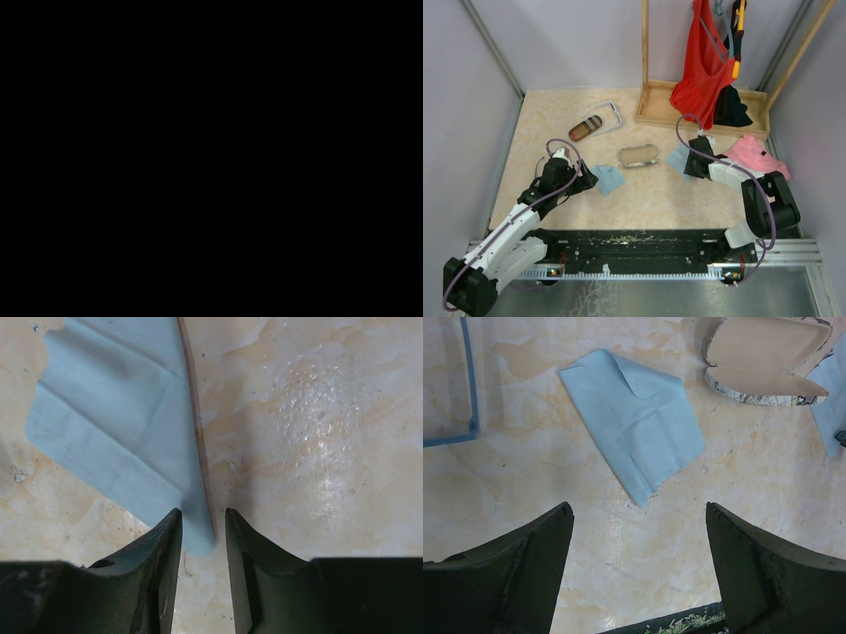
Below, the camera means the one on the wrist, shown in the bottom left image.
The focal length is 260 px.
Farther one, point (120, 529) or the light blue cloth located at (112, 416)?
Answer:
Point (120, 529)
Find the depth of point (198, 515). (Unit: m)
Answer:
Approx. 0.156 m
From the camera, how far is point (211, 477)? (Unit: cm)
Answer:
Approx. 14.7 cm
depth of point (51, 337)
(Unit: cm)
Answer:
Approx. 13.6 cm
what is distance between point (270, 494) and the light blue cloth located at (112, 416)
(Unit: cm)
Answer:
Approx. 9.9 cm
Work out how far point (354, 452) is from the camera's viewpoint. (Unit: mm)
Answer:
Approx. 132 mm
